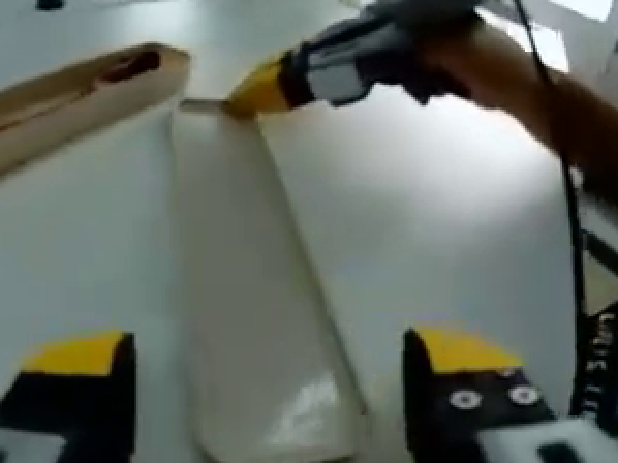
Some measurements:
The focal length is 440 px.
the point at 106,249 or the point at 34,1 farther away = the point at 34,1
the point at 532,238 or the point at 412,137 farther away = the point at 412,137
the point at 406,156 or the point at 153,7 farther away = the point at 153,7
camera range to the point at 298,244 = 204 mm
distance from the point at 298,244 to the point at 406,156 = 133 mm
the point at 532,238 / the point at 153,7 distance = 506 mm
